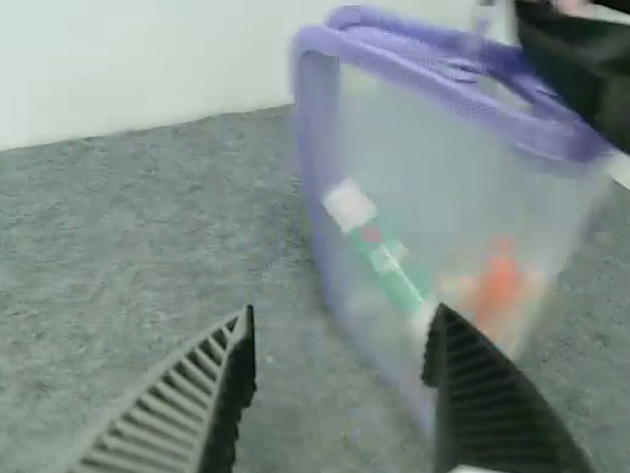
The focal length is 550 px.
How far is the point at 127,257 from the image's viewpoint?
336 mm

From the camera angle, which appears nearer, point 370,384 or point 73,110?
point 370,384

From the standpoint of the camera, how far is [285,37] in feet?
1.79

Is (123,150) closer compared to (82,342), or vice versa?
(82,342)

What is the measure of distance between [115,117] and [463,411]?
17.91 inches

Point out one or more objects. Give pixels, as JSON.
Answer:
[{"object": "white-green tube", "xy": [374, 251]}, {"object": "pouch", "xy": [448, 209]}]

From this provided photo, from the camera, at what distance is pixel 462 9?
630mm

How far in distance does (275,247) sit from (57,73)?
23.4 cm

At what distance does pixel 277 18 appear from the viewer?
1.730 ft

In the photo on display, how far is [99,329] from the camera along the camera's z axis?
1.005 ft

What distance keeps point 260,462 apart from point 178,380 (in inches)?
8.31

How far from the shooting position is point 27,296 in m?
0.30

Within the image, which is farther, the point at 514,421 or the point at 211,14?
the point at 211,14

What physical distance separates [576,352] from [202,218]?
0.922ft

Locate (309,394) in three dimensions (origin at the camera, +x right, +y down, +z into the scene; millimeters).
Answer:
(-3, 91, 322)

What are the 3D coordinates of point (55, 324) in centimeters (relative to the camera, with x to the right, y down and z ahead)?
(-14.2, 4.8, 30.1)

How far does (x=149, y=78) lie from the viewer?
1.572 ft

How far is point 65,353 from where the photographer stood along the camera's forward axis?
293mm
